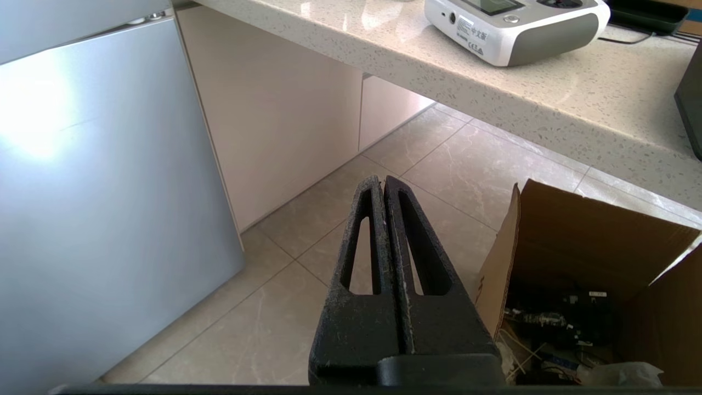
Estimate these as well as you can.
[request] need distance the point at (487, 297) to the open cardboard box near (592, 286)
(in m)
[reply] 0.420 m
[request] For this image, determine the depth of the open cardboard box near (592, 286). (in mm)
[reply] 1033 mm
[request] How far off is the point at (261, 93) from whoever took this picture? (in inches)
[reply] 38.0 in
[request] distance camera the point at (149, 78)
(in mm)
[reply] 655 mm
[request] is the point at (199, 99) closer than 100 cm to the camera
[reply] yes
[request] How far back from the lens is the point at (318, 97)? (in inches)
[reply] 45.1 in
